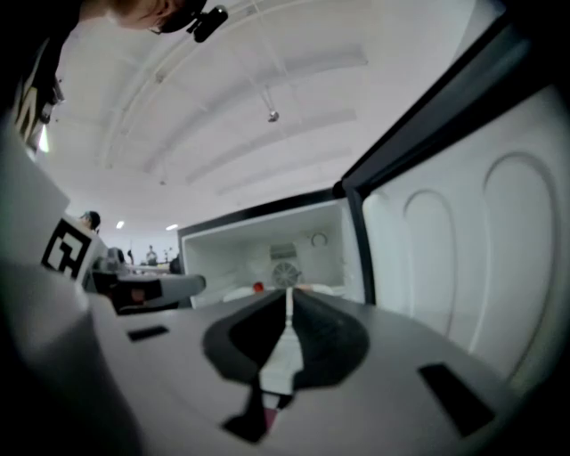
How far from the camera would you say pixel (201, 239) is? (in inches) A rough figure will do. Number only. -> 11
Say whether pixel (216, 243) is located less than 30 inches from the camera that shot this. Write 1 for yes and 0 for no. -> 1
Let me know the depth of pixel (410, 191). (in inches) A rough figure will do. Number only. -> 3
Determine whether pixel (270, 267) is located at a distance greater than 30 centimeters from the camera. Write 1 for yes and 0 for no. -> 1
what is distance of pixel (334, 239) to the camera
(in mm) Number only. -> 379
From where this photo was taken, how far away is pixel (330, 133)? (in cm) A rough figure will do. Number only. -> 259
